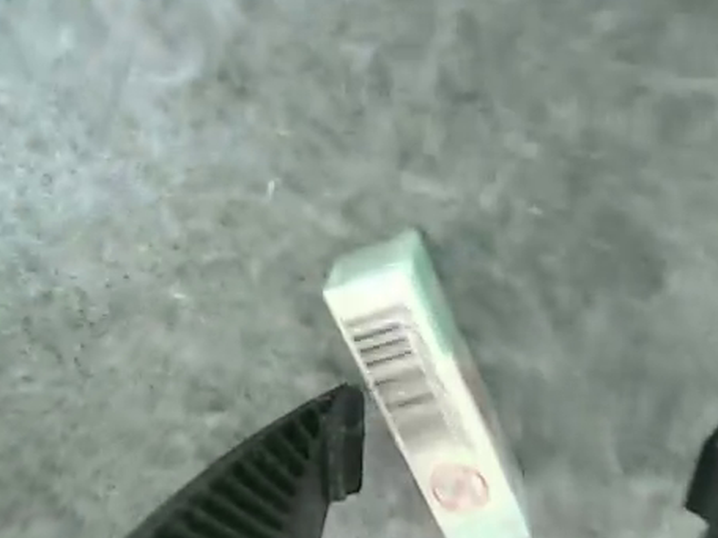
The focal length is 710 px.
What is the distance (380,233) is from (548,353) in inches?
1.57

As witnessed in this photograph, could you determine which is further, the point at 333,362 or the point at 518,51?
the point at 333,362

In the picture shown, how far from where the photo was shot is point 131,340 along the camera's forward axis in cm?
13.7

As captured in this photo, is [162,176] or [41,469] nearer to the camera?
[162,176]

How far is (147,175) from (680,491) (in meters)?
0.12

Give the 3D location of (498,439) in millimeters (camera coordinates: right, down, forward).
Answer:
(27, 33, 133)

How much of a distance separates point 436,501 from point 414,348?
32mm

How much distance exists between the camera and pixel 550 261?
0.13m

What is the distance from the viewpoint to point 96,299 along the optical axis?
5.32 inches

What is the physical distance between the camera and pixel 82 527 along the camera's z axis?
0.502ft

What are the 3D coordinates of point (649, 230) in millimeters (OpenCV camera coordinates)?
(52, -7, 124)

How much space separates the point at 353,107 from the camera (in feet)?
0.40

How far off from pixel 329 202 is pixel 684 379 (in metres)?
0.08

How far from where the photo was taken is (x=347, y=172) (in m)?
0.12

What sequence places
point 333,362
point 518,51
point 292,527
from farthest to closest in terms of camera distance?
point 333,362, point 518,51, point 292,527

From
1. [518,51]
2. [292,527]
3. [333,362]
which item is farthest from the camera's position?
[333,362]

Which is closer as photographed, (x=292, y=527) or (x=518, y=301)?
(x=292, y=527)

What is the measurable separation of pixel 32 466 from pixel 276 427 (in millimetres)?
64

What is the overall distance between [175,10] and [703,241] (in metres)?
0.10

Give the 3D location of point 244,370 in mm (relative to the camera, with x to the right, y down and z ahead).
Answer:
(-22, 20, 138)

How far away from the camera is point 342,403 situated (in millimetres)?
126

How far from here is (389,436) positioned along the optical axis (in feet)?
0.46

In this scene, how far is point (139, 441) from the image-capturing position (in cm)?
14.5
